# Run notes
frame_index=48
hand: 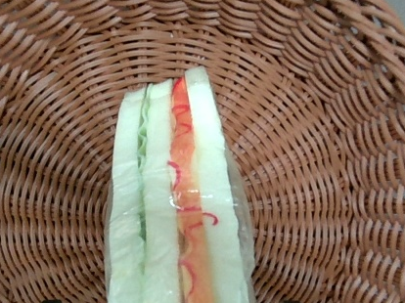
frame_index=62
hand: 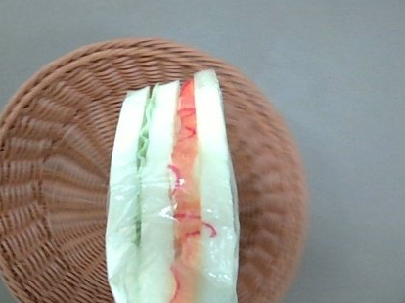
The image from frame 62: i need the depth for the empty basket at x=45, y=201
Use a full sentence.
The image puts the empty basket at x=45, y=201 at a depth of 37.9 cm.
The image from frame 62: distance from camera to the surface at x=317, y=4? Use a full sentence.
Judging by eye, the surface at x=317, y=4 is 36.3 cm from the camera.
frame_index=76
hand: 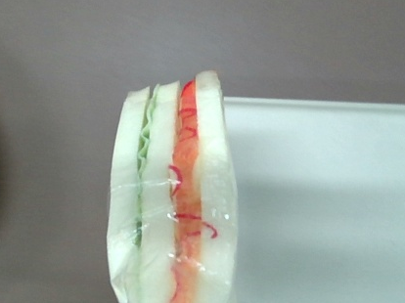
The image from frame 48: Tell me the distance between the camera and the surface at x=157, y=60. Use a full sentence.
Measured from the camera, the surface at x=157, y=60 is 21.4 cm away.
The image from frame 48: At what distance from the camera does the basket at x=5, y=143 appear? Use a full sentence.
Measured from the camera, the basket at x=5, y=143 is 22.0 cm away.
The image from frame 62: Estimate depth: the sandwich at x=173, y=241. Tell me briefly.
The depth of the sandwich at x=173, y=241 is 13.2 cm.
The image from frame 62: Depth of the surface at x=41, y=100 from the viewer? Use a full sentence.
The range from the camera to the surface at x=41, y=100 is 33.7 cm.
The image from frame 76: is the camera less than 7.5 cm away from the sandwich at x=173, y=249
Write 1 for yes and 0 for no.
0
